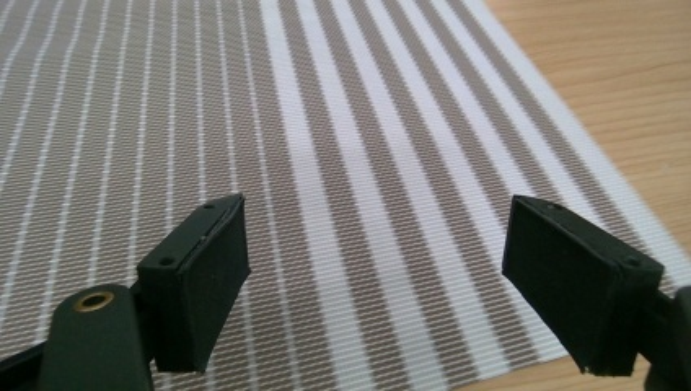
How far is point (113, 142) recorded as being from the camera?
6.20 inches

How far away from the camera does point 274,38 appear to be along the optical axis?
0.673ft

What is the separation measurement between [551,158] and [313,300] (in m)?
0.133

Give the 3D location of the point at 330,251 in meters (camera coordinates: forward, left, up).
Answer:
(0.137, 0.006, -0.022)

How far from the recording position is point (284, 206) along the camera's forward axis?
14.6 cm

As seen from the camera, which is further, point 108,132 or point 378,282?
point 108,132

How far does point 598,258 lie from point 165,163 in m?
0.155

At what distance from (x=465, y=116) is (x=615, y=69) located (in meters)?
0.115

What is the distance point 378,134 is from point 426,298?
80 millimetres

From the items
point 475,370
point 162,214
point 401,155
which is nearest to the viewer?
point 475,370

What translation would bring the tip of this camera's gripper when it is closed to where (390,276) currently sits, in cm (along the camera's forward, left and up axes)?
(2.0, -0.7, -2.3)

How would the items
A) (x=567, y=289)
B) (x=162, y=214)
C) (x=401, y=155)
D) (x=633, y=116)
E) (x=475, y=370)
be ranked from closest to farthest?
(x=567, y=289)
(x=475, y=370)
(x=162, y=214)
(x=401, y=155)
(x=633, y=116)

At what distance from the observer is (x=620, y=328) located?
6.4 cm

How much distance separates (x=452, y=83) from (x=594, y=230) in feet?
0.457

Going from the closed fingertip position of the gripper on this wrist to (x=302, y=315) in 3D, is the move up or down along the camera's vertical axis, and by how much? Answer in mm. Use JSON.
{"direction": "down", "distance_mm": 34}

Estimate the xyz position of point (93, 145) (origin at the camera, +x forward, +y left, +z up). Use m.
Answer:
(0.156, 0.112, 0.022)

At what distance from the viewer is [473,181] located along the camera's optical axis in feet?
0.525

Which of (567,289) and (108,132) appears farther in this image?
(108,132)

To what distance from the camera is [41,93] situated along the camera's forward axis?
0.170 meters

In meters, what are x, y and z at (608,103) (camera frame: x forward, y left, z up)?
(0.198, -0.148, 0.052)

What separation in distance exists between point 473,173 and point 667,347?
0.110 m

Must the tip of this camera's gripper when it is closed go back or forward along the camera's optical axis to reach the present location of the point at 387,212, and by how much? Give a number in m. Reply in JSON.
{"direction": "forward", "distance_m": 0.034}

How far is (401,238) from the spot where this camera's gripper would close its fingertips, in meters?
0.033

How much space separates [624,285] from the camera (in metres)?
0.062

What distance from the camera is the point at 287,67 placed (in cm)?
19.2

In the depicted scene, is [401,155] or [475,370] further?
[401,155]

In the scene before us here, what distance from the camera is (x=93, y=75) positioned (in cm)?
17.9
